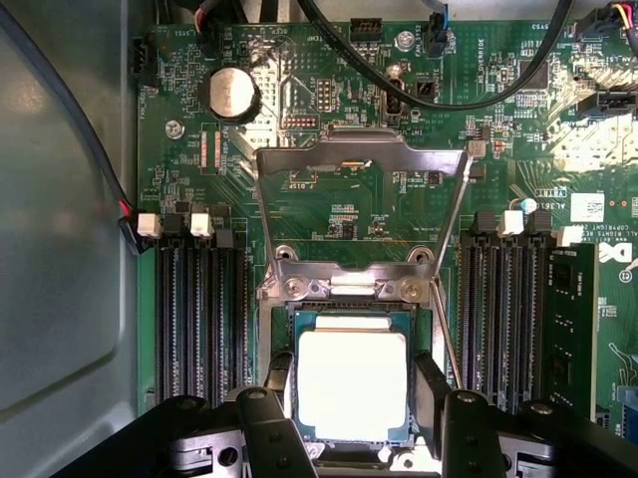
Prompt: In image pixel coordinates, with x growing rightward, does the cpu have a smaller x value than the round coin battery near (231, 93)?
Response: no

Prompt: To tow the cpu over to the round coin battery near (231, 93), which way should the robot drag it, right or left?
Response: left

